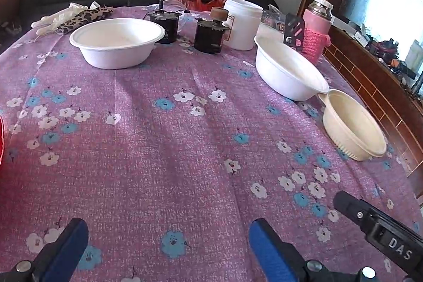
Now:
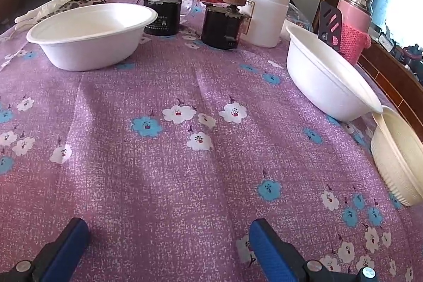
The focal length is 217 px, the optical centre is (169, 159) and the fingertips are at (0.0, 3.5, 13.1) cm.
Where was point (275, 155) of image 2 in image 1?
[245, 120]
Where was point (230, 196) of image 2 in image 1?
[218, 140]
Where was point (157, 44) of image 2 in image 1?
[162, 50]
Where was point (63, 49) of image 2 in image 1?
[104, 54]
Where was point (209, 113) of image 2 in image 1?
[202, 96]
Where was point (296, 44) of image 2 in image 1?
[260, 50]
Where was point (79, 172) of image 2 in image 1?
[128, 126]
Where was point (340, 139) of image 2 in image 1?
[294, 112]
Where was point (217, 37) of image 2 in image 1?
[205, 45]
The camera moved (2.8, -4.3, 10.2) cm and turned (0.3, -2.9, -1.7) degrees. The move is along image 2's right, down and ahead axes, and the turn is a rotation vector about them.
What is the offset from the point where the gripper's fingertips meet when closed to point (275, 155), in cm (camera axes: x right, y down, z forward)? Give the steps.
In image 1: (245, 120)
Lens distortion: too large to triangulate
Depth: about 15.9 cm
Right of the camera: about 8.6 cm
Down from the camera: about -0.3 cm
From the fingertips = (right, down, depth) - fingertips = (8.6, -0.3, 15.9) - (0.0, 3.5, 13.1) = (8.6, -3.8, 2.8) cm
If I closed now, would that point be between the fingertips? no
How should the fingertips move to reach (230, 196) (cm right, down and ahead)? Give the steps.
In image 1: (218, 140)
Lens distortion: small
With the camera's turn undone = (218, 140) rotated by (-0.3, 2.9, 1.7) degrees = (230, 143)
Disparity in y = 143 - 196 = -53 px
Pixels from centre = 143 - 159 = -16 px
Depth = (focal length * move down - pixels from centre * move ahead) / disparity = (217 * (-4.3) - (-16) * 10.2) / (-53) = (-933.1 - (-163.2)) / (-53) = -769.9 / (-53) = 14.5 cm
Right of the camera: about 4.3 cm
Down from the camera: about 2.6 cm
From the fingertips = (right, down, depth) - fingertips = (4.3, 2.6, 14.5) - (0.0, 3.5, 13.1) = (4.3, -0.9, 1.4) cm
If I closed now, would that point be between the fingertips? no
